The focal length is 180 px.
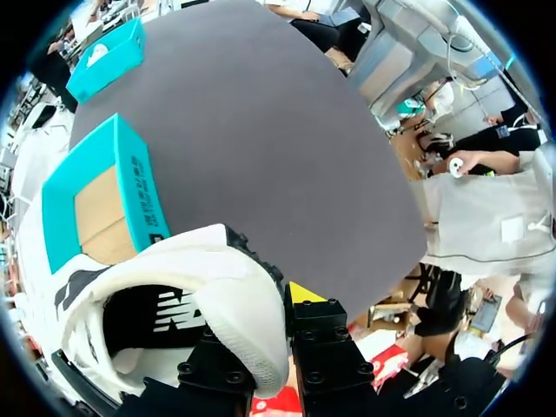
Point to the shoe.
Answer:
(175, 304)

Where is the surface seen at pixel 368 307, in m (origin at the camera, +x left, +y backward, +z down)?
(-0.237, -0.385, 0.243)

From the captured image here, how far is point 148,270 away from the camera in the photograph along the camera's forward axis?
0.228 ft

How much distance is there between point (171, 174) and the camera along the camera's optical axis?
34.0 centimetres

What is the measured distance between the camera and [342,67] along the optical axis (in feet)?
4.937

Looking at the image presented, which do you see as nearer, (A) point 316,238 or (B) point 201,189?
(B) point 201,189

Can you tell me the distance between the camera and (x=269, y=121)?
0.397 meters

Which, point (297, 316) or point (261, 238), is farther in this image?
point (261, 238)

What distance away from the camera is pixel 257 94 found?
40.3 centimetres

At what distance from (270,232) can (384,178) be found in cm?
34.6

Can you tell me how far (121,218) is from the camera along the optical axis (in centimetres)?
29.8

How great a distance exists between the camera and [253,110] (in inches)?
15.50

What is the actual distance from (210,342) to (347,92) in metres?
0.652

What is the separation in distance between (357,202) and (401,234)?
0.182 m

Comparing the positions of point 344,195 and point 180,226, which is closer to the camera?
point 180,226

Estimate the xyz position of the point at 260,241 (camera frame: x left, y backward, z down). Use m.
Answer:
(0.032, -0.358, 0.058)

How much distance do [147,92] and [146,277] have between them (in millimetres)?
566

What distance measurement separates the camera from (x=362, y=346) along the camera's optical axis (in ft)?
2.913
